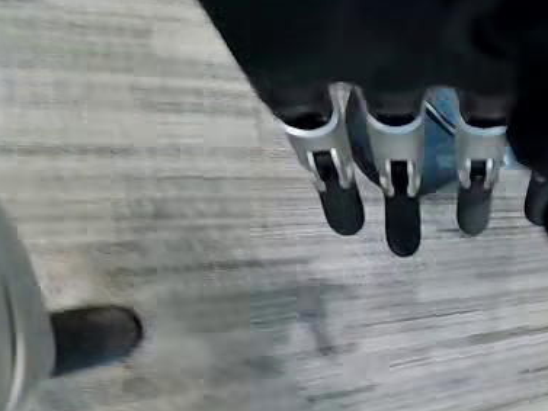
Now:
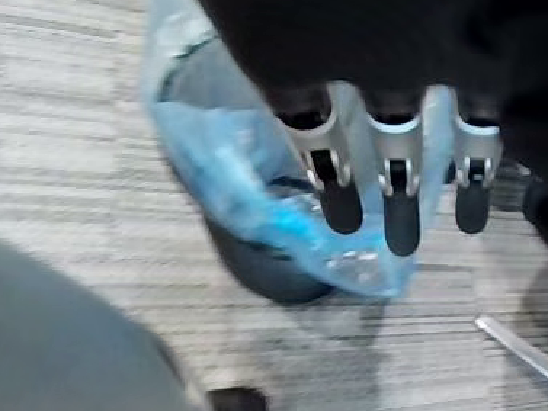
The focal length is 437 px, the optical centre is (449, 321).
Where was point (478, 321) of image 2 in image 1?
out of view
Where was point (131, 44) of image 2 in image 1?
out of view
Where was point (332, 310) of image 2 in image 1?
[429, 197]
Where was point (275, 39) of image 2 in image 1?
on the gripper
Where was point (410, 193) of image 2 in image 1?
on the gripper
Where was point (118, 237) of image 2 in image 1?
[251, 119]
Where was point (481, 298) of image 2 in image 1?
out of view
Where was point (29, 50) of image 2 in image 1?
out of view
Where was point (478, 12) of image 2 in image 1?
on the gripper
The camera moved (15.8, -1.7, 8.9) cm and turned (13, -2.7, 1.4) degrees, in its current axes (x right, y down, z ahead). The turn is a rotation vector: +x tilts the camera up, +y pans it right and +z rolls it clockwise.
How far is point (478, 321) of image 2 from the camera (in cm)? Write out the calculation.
In image 1: out of view, so can't triangulate
Depth by eye ≈ 67.2 cm
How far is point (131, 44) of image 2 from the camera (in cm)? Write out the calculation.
In image 1: out of view, so can't triangulate
Depth by eye ≈ 54.3 cm
